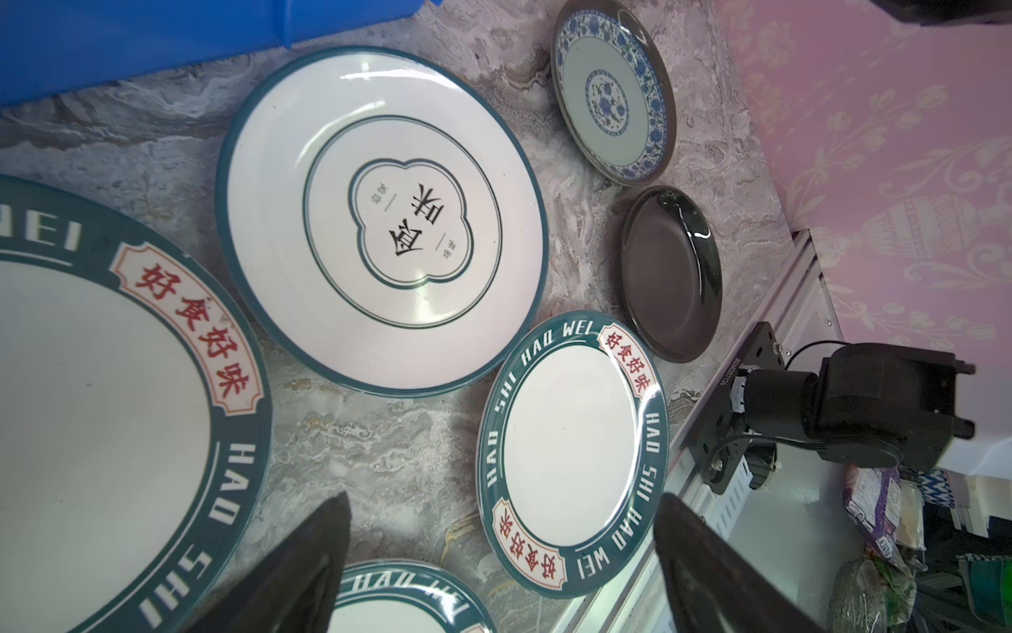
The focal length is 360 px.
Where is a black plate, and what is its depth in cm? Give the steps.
Location: (672, 284)
Endpoints: (671, 187), (671, 361)
Apparent size = 361 - 187 = 174 px
Actual size ≈ 14.7 cm
Distance from the camera = focal length × actual size / apparent size = 360 × 14.7 / 174 = 30.4 cm
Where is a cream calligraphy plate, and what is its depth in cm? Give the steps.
Location: (385, 229)
Endpoints: (283, 344), (480, 97)
Apparent size = √((480 - 283)² + (344 - 97)²) = 316 px
Actual size ≈ 17.6 cm
Distance from the camera = focal length × actual size / apparent size = 360 × 17.6 / 316 = 20.1 cm
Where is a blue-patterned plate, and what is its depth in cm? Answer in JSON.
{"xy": [613, 86], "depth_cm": 32.0}
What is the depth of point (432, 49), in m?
0.232
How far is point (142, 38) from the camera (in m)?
0.138
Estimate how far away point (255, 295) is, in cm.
15.7
